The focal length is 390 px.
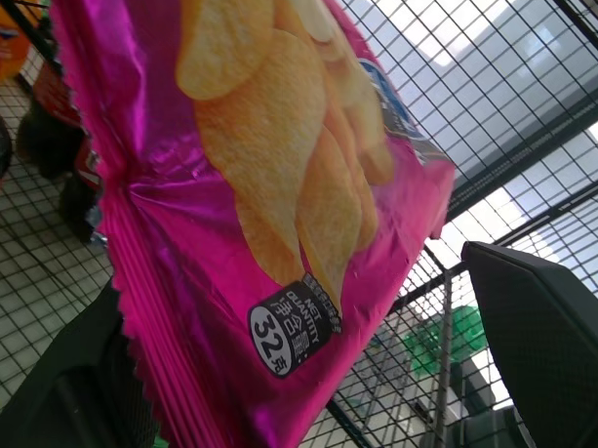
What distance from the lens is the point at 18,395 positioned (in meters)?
0.058

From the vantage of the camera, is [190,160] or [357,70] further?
[357,70]

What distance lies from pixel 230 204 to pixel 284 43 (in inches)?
1.59

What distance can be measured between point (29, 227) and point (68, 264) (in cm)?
4.2

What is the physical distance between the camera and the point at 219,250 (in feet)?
0.224

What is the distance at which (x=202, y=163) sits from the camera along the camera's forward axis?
71 millimetres

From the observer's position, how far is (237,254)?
0.070m

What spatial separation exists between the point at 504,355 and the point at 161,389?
0.232 ft

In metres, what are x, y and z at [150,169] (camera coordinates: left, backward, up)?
(0.026, -0.068, 0.010)

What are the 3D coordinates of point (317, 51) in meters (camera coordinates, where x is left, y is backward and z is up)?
(-0.005, -0.097, 0.044)

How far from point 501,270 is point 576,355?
2.4 centimetres

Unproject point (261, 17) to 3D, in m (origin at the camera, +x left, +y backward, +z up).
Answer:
(0.008, -0.082, 0.044)

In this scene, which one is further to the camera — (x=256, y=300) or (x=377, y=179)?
(x=377, y=179)

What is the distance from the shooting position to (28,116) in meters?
0.289

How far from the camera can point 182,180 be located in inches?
2.73

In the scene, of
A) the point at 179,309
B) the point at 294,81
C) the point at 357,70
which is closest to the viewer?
the point at 179,309

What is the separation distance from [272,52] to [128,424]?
0.257ft

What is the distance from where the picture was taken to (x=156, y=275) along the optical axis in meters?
0.063

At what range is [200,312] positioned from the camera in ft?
0.207

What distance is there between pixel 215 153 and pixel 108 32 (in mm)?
28

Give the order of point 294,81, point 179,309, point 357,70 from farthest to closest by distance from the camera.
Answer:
point 357,70 → point 294,81 → point 179,309

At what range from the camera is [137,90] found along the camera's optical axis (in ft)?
0.229
